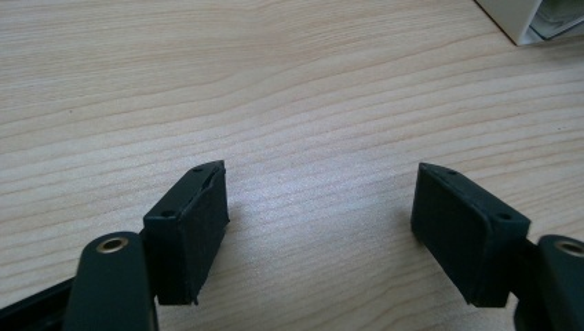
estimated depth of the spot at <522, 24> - 14.8cm
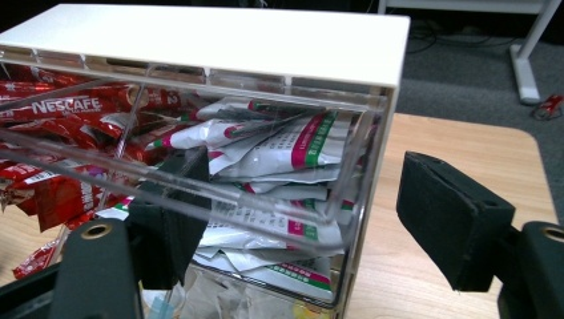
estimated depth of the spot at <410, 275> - 30.4cm
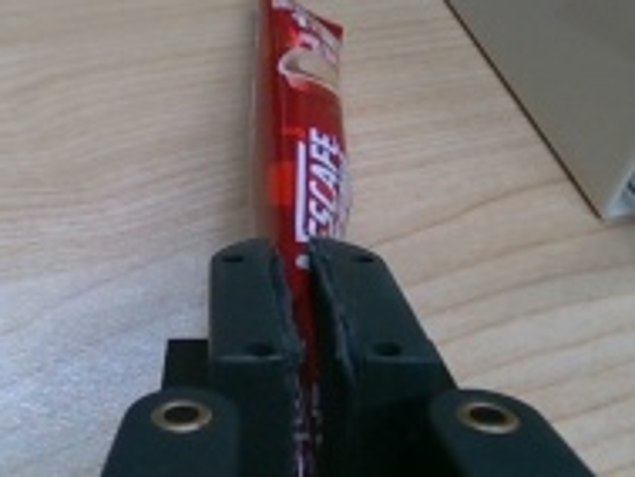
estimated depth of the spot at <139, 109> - 16.3cm
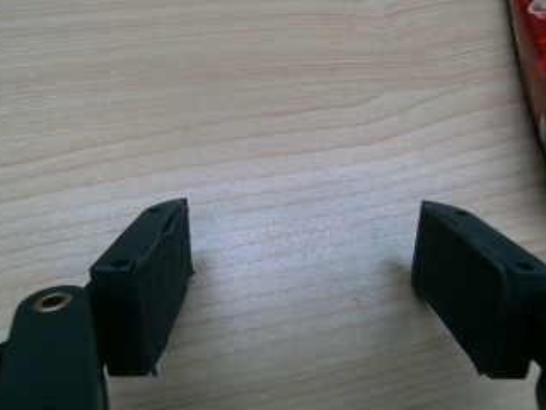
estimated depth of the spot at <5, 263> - 10.8cm
